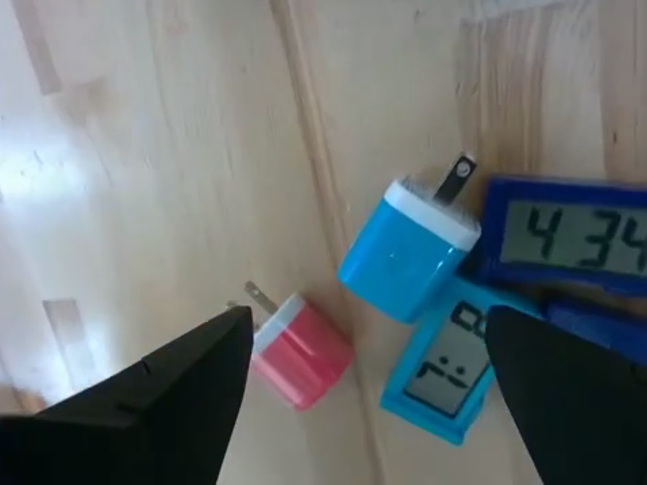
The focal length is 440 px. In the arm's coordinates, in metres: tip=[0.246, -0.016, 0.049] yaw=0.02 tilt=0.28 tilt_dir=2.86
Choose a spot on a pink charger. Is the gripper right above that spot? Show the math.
Pink charger: at (302, 351)
Spot straight below the gripper: (392, 275)
Offset right in the picture ≈ -0.033 m
Offset up in the picture ≈ -0.034 m
Picture right, in the arm's axes = (cos(yaw), sin(yaw)) = (cos(0.02), sin(0.02)) = (1.000, 0.020)
Picture up, in the arm's axes = (-sin(yaw), cos(yaw)) = (-0.020, 1.000)
Move = offset right × picture right + offset up × picture up = -0.033 × (1.000, 0.020) + (-0.034) × (-0.020, 1.000) = (-0.032, -0.035) m
New position = tip + move = (0.246, -0.016) + (-0.032, -0.035) = (0.214, -0.051) m
Distance to move = √((-0.032)² + (-0.035)²) = 0.047 m
Lined up (within 0.02 m)? 0.047 ≥ 0.02, so no
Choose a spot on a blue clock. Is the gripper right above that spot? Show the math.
Blue clock: at (606, 234)
Spot straight below the gripper: (392, 275)
Offset right in the picture ≈ 0.064 m
Offset up in the picture ≈ 0.014 m
Picture right, in the arm's axes = (cos(yaw), sin(yaw)) = (cos(0.02), sin(0.02)) = (1.000, 0.020)
Picture up, in the arm's axes = (-sin(yaw), cos(yaw)) = (-0.020, 1.000)
Move = offset right × picture right + offset up × picture up = 0.064 × (1.000, 0.020) + 0.014 × (-0.020, 1.000) = (0.064, 0.015) m
New position = tip + move = (0.246, -0.016) + (0.064, 0.015) = (0.310, -0.001) m
Distance to move = √(0.064² + 0.015²) = 0.066 m
Lined up (within 0.02 m)? 0.066 ≥ 0.02, so no
